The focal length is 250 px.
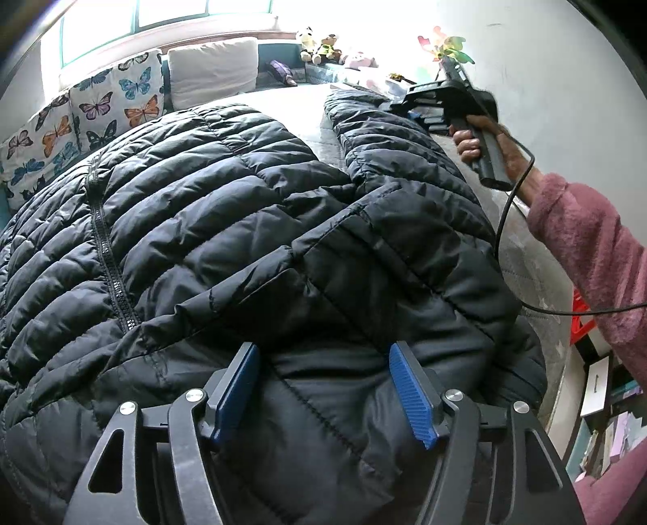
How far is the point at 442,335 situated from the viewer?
132mm

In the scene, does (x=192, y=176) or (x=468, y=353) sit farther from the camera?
(x=192, y=176)

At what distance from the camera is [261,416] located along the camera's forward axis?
109mm

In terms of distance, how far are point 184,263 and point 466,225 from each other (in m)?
0.224

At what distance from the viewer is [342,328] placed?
0.139m

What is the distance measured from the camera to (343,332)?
5.49 inches

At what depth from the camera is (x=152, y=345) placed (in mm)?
121

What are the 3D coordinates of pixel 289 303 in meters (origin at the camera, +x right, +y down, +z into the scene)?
(-0.015, 0.014, 0.135)

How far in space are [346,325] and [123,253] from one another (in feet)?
0.602

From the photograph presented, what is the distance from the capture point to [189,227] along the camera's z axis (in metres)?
0.169

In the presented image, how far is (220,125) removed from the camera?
26.5cm

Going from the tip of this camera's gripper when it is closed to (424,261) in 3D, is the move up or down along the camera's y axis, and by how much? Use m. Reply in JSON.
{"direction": "up", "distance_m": 0.045}

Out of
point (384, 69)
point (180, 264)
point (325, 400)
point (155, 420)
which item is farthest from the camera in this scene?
point (384, 69)

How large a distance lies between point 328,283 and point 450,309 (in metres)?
0.078

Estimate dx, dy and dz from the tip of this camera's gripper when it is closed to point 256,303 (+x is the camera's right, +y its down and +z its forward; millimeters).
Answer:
(-33, -21, 1)

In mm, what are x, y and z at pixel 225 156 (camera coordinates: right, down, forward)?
(-96, -127, 227)

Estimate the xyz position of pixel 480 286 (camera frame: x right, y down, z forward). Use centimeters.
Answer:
(10.4, 0.6, 13.5)

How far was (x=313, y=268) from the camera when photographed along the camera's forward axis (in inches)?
5.49

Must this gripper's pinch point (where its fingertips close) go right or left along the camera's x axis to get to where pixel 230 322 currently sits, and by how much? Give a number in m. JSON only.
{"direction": "left", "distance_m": 0.048}

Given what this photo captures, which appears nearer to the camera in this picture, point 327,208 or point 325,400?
point 325,400

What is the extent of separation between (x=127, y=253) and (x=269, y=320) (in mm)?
139

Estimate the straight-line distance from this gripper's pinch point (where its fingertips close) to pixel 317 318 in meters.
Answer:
0.014

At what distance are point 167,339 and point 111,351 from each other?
0.045 m

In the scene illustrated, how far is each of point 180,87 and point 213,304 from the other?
1613 millimetres

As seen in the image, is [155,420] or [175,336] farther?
[175,336]

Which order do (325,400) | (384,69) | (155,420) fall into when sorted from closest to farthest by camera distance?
1. (155,420)
2. (325,400)
3. (384,69)

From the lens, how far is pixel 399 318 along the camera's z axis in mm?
143
